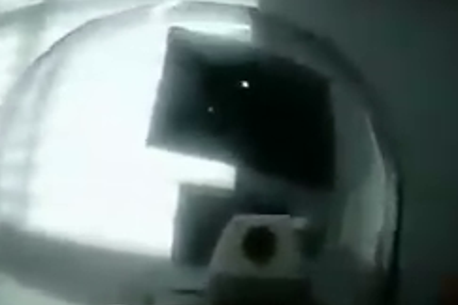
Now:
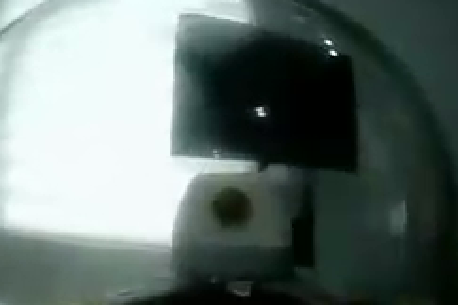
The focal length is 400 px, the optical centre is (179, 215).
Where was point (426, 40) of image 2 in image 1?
[419, 68]
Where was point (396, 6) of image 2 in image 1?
[391, 37]
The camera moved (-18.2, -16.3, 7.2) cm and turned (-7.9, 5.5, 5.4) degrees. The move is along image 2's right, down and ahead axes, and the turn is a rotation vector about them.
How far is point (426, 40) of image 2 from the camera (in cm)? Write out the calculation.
Match in image 1: (419, 68)
Lens distortion: too large to triangulate
Depth by eye ~ 115.6 cm
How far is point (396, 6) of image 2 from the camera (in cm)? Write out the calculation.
Match in image 1: (391, 37)
Lens distortion: too large to triangulate
Depth by eye ~ 118.4 cm
